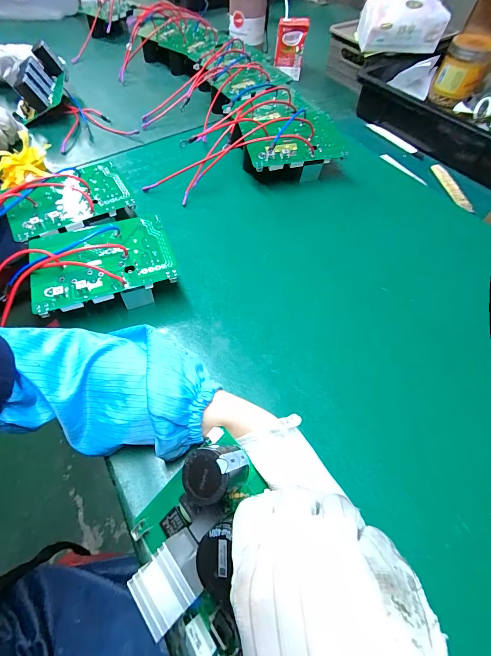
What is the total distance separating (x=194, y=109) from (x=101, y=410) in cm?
64.4

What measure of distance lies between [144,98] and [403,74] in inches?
22.21

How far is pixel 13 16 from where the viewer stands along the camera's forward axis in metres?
0.95

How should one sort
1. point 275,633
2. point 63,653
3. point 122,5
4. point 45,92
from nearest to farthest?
point 275,633
point 63,653
point 45,92
point 122,5

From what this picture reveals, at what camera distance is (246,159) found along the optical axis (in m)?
0.51

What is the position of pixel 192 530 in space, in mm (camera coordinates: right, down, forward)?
(-40, 147, 241)

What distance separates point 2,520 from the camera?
0.86 m

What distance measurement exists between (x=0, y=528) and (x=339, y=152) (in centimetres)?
121.2

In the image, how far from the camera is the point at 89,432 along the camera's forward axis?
27.9 centimetres

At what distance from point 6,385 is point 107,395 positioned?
7.6 centimetres

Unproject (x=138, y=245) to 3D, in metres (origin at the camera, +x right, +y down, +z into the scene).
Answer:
(-0.131, -0.101, 0.359)

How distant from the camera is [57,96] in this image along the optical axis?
590 mm

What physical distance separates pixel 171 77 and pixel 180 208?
1.772 ft

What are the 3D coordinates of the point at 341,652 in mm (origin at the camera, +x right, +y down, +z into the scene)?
(33, 114, 125)

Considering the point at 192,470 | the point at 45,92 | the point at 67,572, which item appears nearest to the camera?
the point at 192,470

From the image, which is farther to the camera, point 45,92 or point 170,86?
point 170,86

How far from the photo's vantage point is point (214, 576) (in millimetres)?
199

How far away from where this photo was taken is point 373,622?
5.08 inches

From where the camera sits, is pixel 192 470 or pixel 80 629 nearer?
pixel 192 470

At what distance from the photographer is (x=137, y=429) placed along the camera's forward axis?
264 millimetres

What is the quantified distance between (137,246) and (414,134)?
601mm

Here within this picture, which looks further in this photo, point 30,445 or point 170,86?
point 30,445

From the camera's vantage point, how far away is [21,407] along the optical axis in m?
0.24
